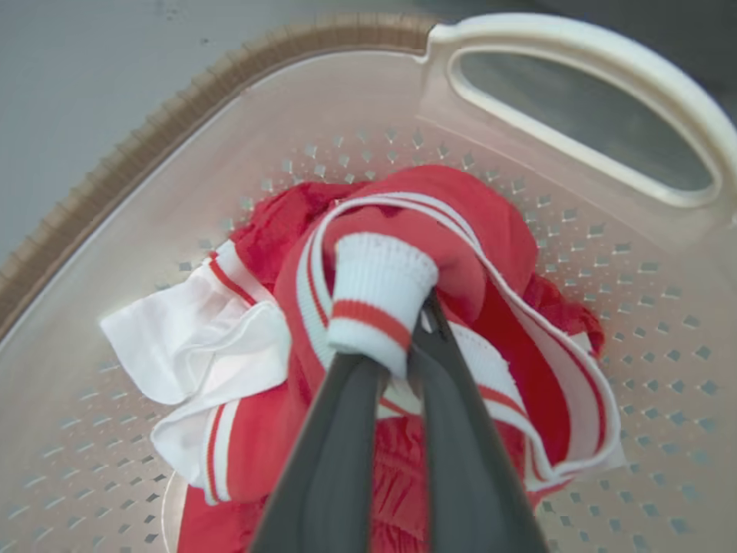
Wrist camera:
<question>The spot at x=331, y=131 is how far from the camera? I need it in centimetres.</question>
<answer>16.4 cm</answer>
<question>Estimate the true distance between the spot at x=593, y=90 and the spot at x=331, y=131. I need it in centimetres.</question>
<answer>24.9 cm</answer>
<question>What distance is the spot at x=454, y=54 from the camera at? I need it in centimetres.</question>
<answer>12.6 cm</answer>
